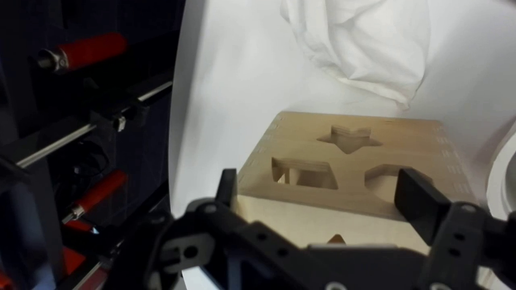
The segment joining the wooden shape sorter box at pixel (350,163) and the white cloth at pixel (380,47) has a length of 8.7 cm.
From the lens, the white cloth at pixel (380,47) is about 21.0 cm away.
